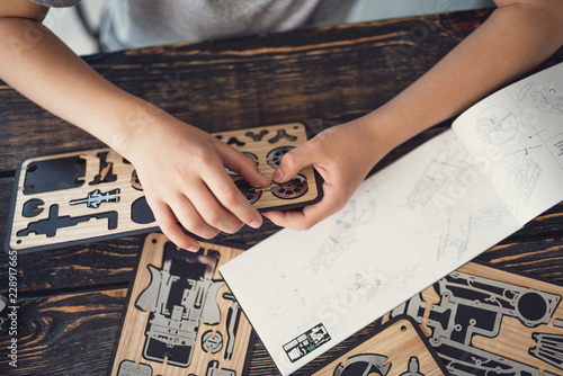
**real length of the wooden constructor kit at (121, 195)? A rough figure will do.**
Best guess, 25 centimeters.

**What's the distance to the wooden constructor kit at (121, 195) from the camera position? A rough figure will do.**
It's 43 centimeters away.

